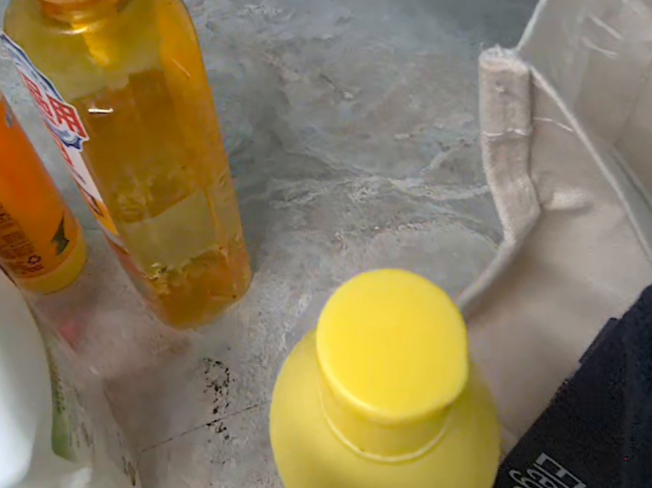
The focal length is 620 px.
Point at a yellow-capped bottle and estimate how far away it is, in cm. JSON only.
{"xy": [101, 31], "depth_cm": 23.4}
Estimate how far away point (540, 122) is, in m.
0.16
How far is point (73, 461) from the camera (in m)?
0.23
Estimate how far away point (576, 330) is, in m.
0.22
